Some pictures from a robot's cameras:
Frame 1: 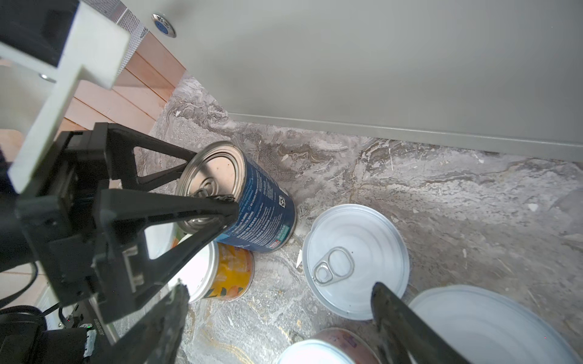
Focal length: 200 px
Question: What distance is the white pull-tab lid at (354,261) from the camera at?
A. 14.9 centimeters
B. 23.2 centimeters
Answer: A

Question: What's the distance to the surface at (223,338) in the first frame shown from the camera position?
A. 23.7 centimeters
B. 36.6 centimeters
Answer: A

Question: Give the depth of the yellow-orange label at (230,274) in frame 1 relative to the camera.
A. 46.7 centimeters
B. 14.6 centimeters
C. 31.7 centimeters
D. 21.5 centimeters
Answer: D

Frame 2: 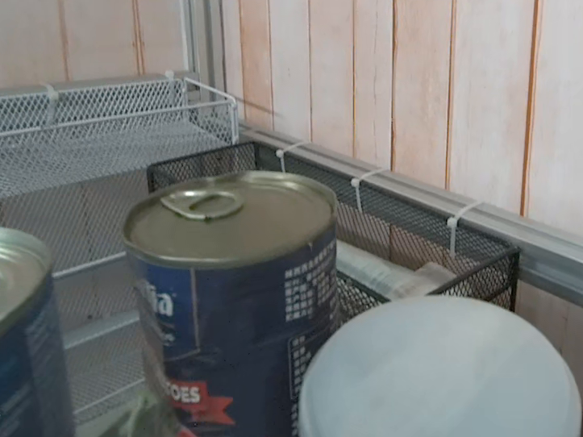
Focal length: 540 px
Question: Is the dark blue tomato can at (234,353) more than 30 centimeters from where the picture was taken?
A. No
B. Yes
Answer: A

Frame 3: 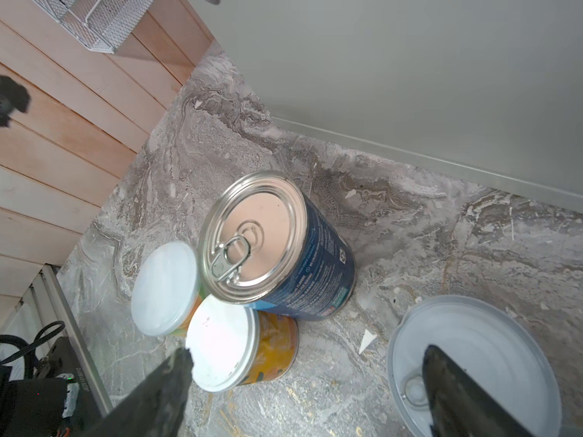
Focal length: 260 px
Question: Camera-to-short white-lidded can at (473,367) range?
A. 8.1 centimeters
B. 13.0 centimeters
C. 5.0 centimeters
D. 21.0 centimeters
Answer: B

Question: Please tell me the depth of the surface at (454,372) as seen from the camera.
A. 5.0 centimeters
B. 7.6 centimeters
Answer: B

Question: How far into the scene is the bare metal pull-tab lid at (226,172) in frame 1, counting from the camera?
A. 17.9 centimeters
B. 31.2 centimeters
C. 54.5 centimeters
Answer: A

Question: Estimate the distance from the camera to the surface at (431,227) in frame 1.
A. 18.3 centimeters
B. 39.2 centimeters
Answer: A

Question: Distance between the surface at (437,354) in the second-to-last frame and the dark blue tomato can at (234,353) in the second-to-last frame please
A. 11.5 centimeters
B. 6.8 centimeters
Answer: B

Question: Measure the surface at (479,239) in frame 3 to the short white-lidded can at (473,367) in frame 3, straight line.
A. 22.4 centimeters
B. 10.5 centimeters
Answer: B

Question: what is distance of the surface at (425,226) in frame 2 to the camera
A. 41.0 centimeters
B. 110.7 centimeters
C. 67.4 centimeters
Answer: A

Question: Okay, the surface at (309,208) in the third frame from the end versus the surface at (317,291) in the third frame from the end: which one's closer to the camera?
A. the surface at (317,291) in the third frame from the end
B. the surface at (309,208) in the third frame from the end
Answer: A

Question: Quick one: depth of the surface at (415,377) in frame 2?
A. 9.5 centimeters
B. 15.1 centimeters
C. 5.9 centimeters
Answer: B

